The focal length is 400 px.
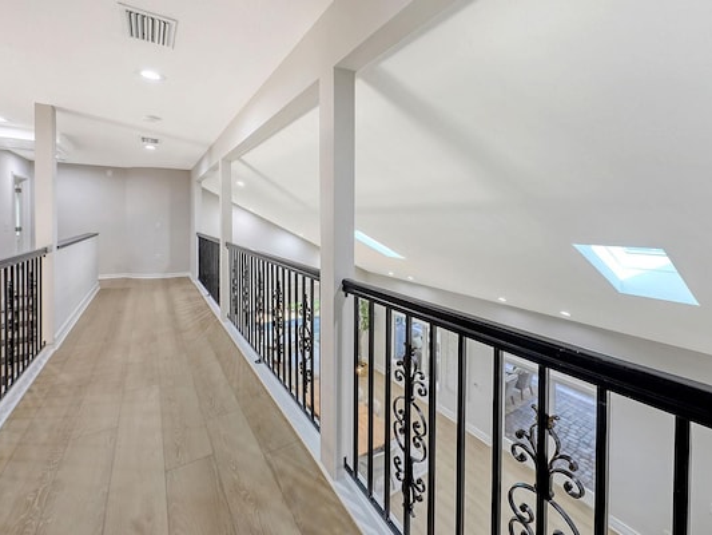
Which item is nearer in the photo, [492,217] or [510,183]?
[510,183]

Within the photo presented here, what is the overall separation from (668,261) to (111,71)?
4382 millimetres

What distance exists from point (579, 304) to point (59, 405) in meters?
4.77

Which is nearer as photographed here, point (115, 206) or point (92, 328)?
point (92, 328)

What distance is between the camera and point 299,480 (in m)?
1.73

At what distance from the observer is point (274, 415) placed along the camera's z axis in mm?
2280

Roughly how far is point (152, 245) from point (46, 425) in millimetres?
6554

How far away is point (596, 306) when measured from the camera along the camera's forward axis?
4.34 meters

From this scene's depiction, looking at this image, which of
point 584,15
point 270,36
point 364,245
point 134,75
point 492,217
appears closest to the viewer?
point 584,15

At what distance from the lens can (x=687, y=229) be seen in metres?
2.47

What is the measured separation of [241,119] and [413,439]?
314 cm

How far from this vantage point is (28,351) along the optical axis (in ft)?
9.82

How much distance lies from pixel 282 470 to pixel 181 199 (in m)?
7.43

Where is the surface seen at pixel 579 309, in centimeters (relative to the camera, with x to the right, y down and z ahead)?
(258, 49, 463)

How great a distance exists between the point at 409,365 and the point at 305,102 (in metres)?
1.73

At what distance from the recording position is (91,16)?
82.1 inches

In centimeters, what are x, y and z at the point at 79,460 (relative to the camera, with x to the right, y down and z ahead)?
(-125, 87, 181)

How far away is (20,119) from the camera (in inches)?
165

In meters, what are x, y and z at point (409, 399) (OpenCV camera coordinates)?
(0.18, 0.45, 1.38)

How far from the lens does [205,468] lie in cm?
177

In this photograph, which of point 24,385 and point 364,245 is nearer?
point 24,385

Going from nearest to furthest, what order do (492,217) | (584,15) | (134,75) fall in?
(584,15), (134,75), (492,217)

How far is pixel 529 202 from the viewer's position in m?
3.01
